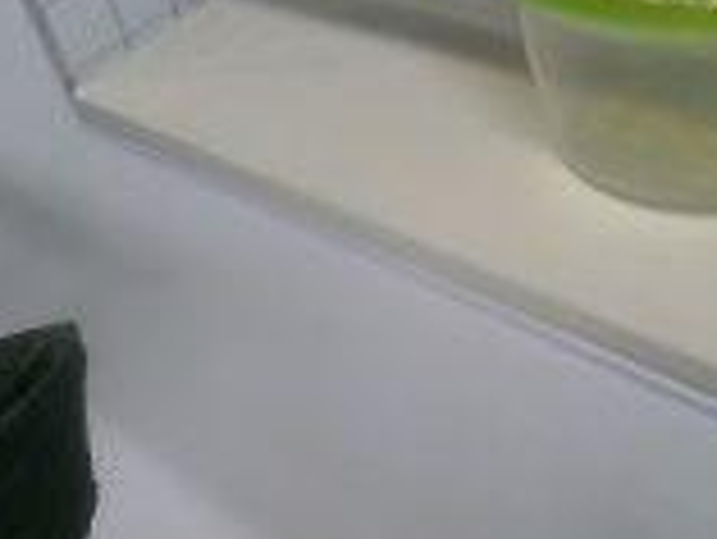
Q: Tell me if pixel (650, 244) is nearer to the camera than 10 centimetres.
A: No.
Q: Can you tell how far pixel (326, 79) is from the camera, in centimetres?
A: The z-distance from the camera to pixel (326, 79) is 32.9 centimetres.
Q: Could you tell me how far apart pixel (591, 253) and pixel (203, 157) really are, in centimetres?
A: The straight-line distance between pixel (591, 253) and pixel (203, 157) is 13.0 centimetres.
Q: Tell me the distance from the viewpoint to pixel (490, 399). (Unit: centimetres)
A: From the viewpoint of this photo, pixel (490, 399) is 23.5 centimetres away.
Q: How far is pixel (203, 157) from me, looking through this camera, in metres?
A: In camera coordinates, pixel (203, 157) has a depth of 0.314 metres.
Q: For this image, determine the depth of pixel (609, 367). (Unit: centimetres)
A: The z-distance from the camera to pixel (609, 367) is 23.4 centimetres.
